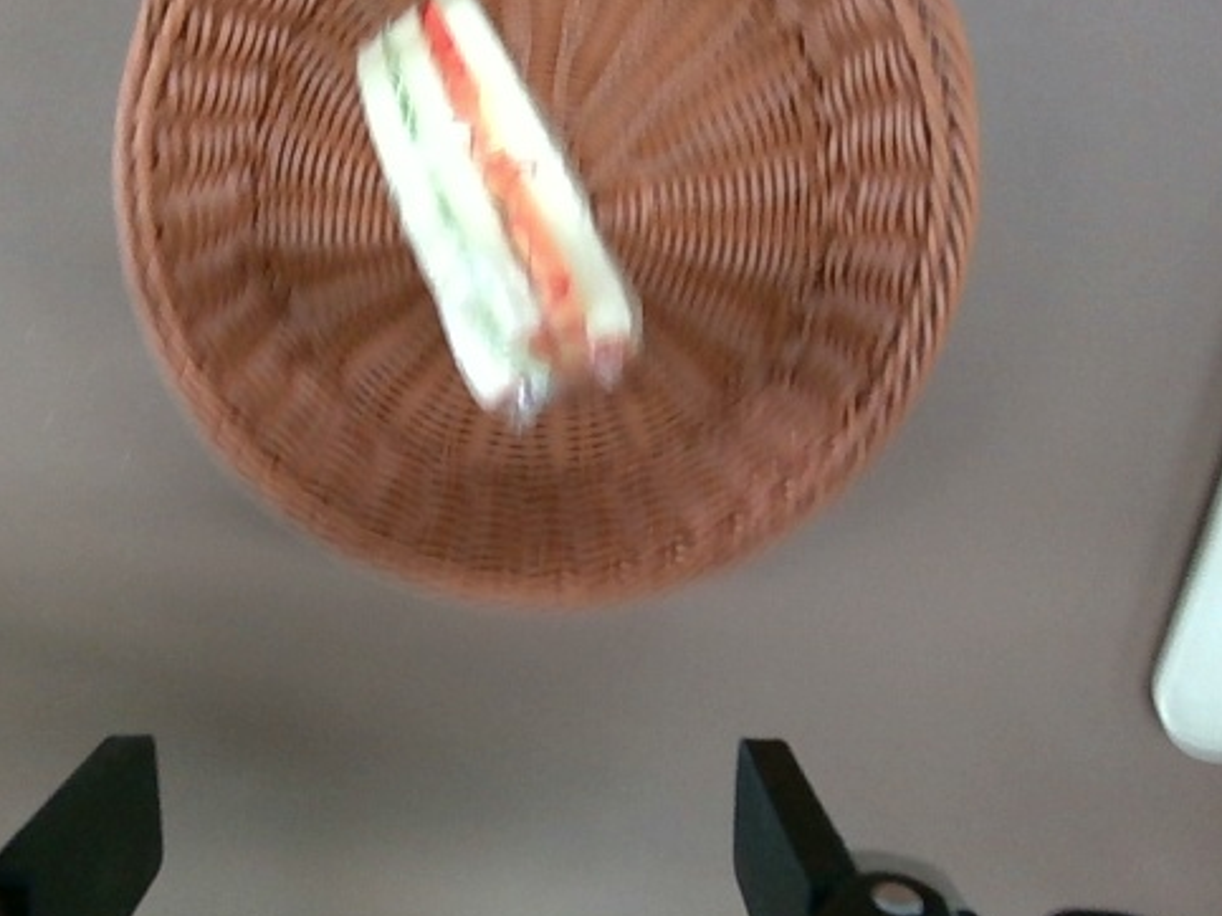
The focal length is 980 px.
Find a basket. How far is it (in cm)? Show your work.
Location: (727, 18)
Edges: (120, 211), (975, 211)
Size in the image = 975 - 120 = 855 px
Actual size: about 28.7 cm
Distance from the camera = focal length * actual size / size in the image = 980 * 28.7 / 855 = 32.9 cm
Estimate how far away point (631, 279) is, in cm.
37.7
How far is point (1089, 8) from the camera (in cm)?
35.4
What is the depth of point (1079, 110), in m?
0.366
